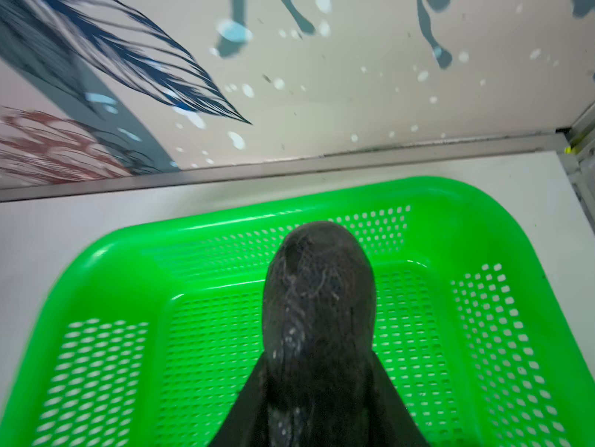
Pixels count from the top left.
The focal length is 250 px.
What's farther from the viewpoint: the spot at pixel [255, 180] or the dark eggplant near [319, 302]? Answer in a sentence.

In terms of distance to the camera, between the spot at pixel [255, 180] and the dark eggplant near [319, 302] the larger belongs to the spot at pixel [255, 180].

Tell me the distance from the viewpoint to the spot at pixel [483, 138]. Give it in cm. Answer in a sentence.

The spot at pixel [483, 138] is at a depth of 32.3 centimetres.

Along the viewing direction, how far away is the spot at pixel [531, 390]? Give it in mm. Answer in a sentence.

The camera is separated from the spot at pixel [531, 390] by 146 millimetres.

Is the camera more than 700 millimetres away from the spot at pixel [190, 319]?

no

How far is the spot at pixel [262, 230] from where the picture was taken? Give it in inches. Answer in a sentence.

Along the camera's viewing axis, the spot at pixel [262, 230] is 8.7 inches out.

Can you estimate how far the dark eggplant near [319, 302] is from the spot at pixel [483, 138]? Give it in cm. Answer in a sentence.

The actual distance between the spot at pixel [483, 138] and the dark eggplant near [319, 302] is close to 37.7 centimetres.

